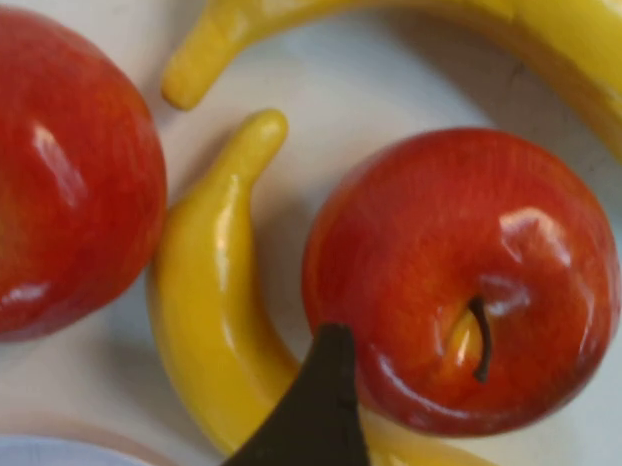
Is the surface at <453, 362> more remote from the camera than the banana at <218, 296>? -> No.
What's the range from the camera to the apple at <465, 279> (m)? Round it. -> 0.13 metres.
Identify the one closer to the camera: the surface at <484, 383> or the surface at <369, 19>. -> The surface at <484, 383>.
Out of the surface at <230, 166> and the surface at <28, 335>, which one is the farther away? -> The surface at <230, 166>.
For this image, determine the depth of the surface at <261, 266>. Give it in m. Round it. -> 0.20 metres.
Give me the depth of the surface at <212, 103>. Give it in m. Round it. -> 0.19 metres.
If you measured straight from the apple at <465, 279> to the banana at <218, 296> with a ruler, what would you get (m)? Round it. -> 0.07 metres.
